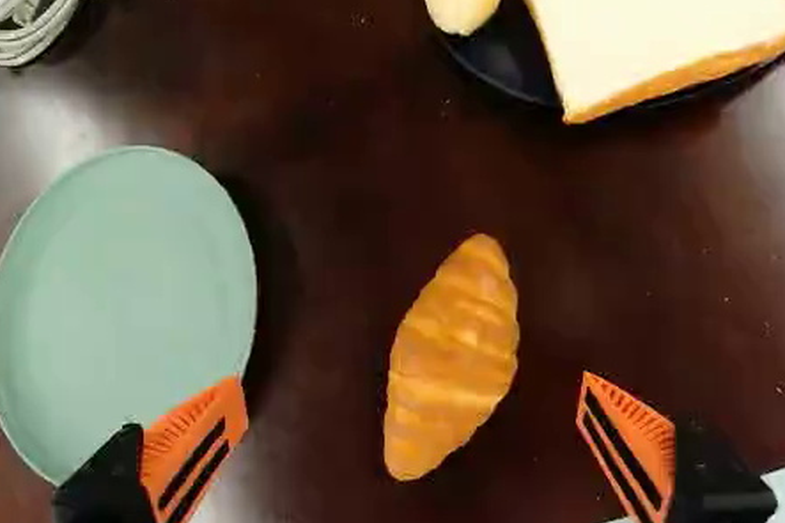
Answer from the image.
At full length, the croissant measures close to 12 cm.
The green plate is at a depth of 32 cm.
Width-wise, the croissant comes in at 7 cm.
